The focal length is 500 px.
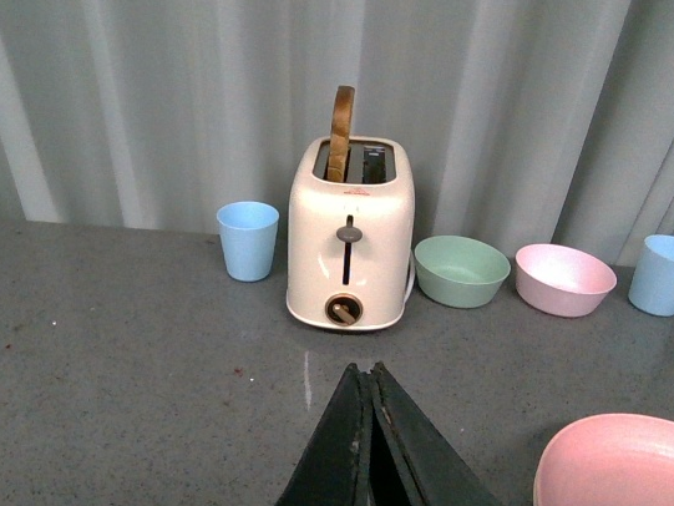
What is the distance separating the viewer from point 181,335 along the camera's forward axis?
0.54m

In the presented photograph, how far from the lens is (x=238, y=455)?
0.40 m

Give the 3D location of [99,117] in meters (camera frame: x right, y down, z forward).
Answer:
(-0.333, -0.189, 0.687)

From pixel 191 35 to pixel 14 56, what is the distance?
0.23 m

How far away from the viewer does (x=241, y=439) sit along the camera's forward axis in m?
0.42

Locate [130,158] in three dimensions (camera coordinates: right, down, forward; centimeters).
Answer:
(-28.7, -13.0, 68.1)

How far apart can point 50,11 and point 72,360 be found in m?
0.45

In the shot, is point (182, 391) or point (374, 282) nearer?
point (182, 391)

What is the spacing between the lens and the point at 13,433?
1.329 ft

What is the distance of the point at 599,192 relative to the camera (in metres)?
0.68

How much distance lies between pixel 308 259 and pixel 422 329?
0.17 metres

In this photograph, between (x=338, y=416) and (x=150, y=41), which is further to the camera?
(x=150, y=41)

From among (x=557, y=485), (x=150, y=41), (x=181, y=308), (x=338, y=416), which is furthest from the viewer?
(x=150, y=41)

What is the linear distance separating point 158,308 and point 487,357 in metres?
0.38

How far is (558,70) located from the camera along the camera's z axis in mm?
601

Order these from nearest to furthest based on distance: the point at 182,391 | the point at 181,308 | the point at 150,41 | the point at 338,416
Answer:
1. the point at 338,416
2. the point at 182,391
3. the point at 181,308
4. the point at 150,41

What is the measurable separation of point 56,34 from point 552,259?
719 millimetres

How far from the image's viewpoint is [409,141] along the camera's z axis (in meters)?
0.69

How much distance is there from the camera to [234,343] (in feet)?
1.74

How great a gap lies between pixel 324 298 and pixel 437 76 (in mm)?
325

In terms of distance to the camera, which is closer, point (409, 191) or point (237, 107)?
point (409, 191)

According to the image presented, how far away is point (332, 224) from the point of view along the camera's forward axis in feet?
1.55

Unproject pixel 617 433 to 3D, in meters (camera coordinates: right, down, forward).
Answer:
(0.233, 0.150, 0.416)
